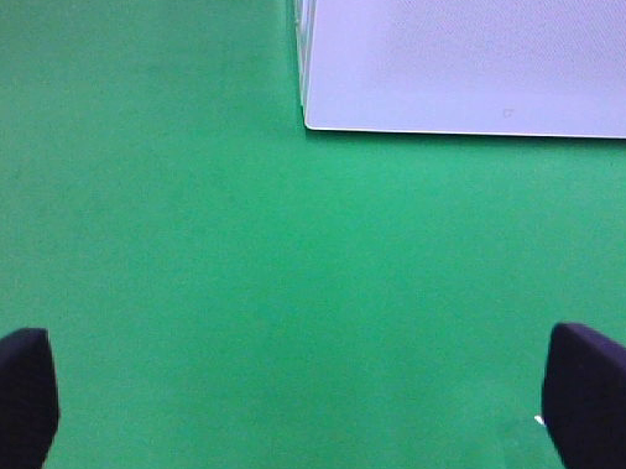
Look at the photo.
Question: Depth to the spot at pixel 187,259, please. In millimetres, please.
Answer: 435 mm.

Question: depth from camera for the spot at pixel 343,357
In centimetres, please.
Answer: 39.3 cm.

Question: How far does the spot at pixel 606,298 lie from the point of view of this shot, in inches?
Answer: 16.9 in.

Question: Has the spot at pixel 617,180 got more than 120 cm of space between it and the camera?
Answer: Nope.

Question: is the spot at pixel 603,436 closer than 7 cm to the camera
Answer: Nope.

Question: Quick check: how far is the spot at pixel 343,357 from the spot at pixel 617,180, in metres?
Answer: 0.280 m.

